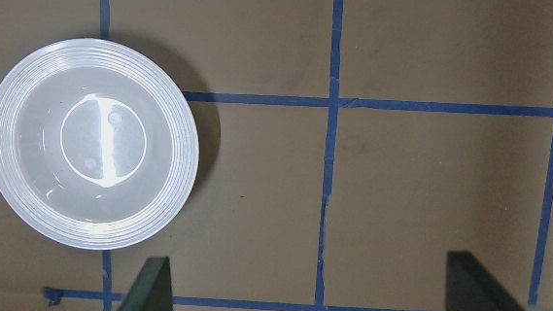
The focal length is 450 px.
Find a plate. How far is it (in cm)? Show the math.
Location: (91, 140)
Opposite edges: (92, 39), (92, 248)
Apparent size = 248 − 39 = 209 px
Physical size ≈ 22.3 cm
Distance from the camera = focal length × physical size / apparent size = 450 × 22.3 / 209 = 48.0 cm
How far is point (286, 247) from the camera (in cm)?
50.8
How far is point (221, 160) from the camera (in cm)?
49.6
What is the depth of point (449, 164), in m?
0.486
